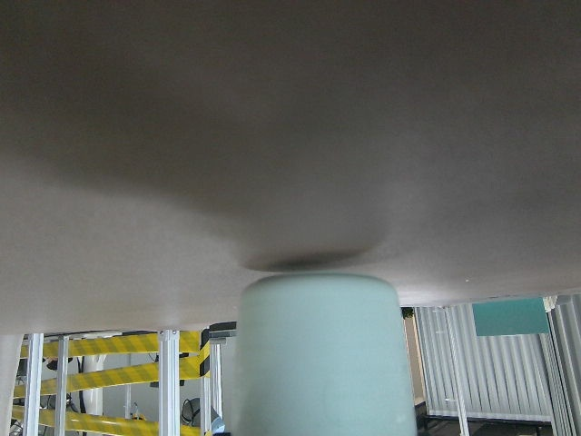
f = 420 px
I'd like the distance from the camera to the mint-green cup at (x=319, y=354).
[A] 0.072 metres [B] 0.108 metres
[B]
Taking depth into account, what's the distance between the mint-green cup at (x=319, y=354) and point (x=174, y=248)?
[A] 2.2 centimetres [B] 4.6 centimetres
[B]
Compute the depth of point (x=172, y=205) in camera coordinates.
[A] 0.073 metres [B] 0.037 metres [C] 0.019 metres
[A]
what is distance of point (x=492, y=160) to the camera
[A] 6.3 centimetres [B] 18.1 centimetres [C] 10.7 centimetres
[A]
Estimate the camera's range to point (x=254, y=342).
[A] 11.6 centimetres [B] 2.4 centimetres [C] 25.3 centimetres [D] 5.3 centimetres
[A]
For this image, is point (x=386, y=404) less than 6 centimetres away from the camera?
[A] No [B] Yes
[A]
